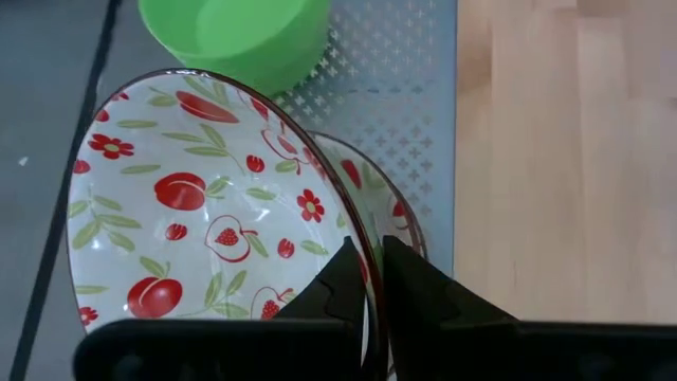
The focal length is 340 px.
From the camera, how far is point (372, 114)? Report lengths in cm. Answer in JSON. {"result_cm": 25.0}
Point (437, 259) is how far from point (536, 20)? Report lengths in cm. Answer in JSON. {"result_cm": 36.2}
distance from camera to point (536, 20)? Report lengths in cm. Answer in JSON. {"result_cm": 41.0}
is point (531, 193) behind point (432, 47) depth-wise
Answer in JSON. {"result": true}
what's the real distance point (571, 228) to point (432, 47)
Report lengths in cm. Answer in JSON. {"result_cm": 24.3}
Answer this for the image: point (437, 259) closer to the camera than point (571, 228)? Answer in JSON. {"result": true}
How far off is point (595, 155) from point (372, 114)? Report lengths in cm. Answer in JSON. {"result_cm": 27.3}
